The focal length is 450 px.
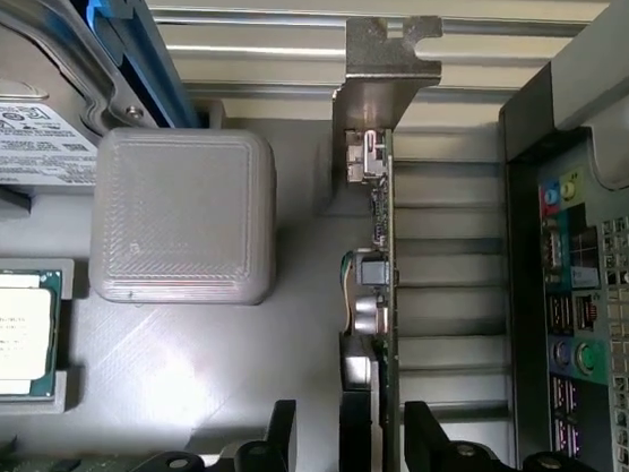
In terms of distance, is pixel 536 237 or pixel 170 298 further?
pixel 536 237

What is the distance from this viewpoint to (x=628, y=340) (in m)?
0.151

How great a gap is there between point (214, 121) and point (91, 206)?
0.078m

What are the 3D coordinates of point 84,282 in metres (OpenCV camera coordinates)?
(-0.105, 0.021, 0.201)

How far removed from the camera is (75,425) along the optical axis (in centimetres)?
19.3

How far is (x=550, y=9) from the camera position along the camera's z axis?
246 millimetres

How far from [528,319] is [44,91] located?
0.201 meters

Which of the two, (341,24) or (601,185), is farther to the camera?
(341,24)

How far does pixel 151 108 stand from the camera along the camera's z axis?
127 millimetres

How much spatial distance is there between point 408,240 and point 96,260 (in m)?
0.173

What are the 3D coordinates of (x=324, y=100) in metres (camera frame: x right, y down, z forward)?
(0.005, -0.070, 0.231)

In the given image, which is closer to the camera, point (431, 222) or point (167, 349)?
point (167, 349)

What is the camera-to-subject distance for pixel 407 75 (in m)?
0.089

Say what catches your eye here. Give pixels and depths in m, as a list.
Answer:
- drive (24, 94): 0.108 m
- processor (3, 327): 0.184 m
- gpu (378, 255): 0.136 m
- grey tray (241, 354): 0.202 m
- computer case (591, 309): 0.170 m
- silver bracket (385, 56): 0.089 m

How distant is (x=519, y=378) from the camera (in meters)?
0.197

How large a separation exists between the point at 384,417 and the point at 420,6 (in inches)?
8.46

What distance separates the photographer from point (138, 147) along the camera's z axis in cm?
7.1

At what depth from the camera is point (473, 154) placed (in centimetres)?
22.9
